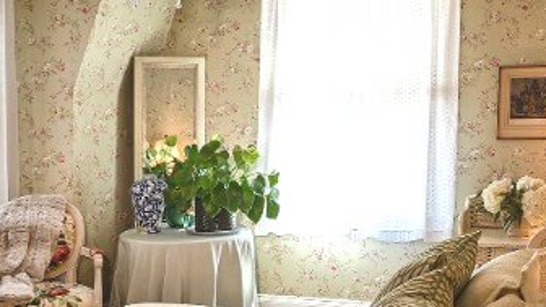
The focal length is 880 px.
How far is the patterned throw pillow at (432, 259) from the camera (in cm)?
237.5
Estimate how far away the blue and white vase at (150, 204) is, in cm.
501.6
